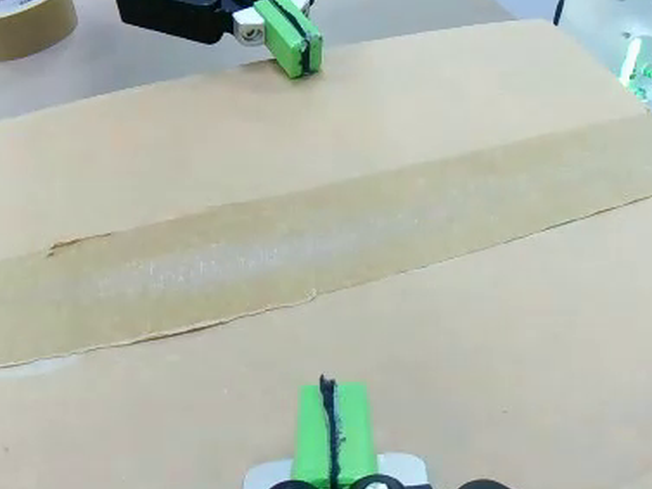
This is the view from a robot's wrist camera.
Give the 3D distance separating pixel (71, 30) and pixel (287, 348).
53.0 centimetres
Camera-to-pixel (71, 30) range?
57.2 centimetres
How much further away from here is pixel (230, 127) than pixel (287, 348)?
8.2 centimetres
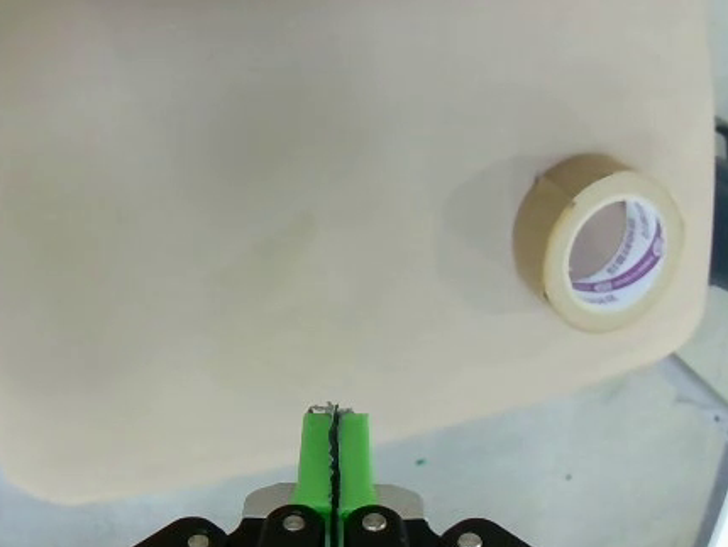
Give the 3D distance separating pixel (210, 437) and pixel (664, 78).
42.5 centimetres
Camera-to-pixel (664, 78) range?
39.4 centimetres
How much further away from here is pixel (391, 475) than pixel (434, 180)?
128.1 centimetres
